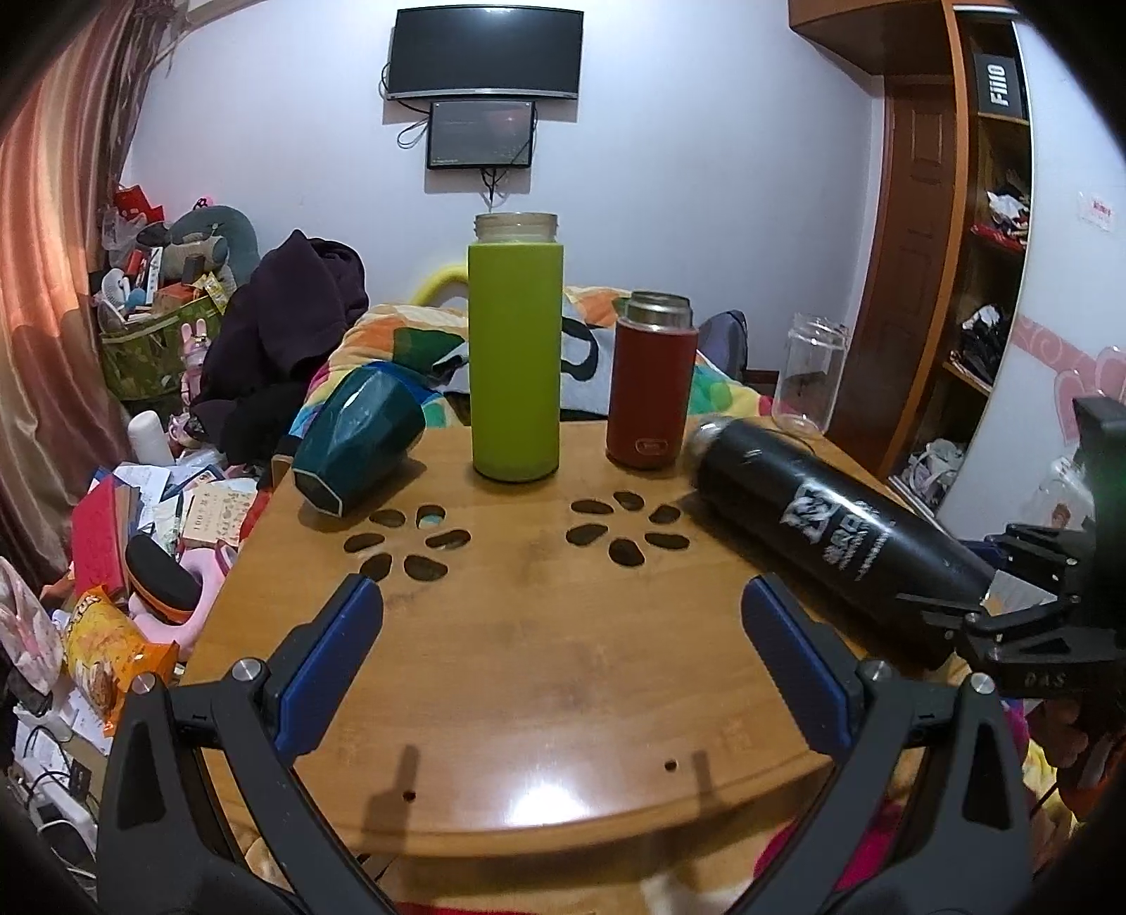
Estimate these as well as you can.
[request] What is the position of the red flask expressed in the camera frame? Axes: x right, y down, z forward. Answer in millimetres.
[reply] (60, -77, 276)
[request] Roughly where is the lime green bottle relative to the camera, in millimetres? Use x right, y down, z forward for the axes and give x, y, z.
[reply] (-29, -115, 231)
